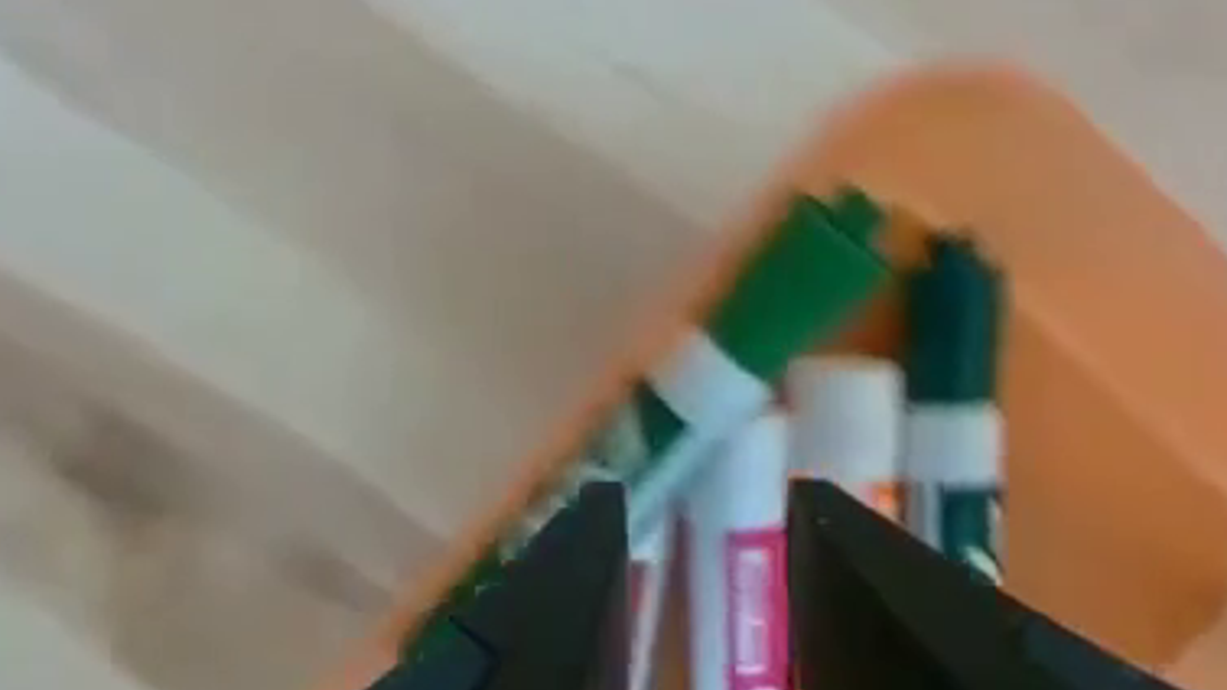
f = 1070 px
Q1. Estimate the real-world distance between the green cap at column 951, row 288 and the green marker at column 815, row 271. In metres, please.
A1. 0.025 m

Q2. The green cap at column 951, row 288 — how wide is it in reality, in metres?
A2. 0.014 m

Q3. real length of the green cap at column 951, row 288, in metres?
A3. 0.027 m

